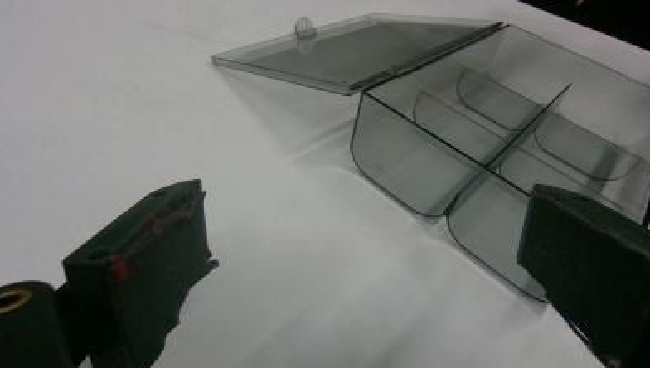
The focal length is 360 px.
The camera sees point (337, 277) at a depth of 14.8 centimetres.
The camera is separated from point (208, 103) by 21.7 centimetres.
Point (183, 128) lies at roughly 19.8 centimetres from the camera.
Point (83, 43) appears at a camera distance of 24.3 centimetres.
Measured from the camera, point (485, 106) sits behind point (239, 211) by 9.8 centimetres.
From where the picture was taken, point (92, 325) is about 6.1 centimetres away.
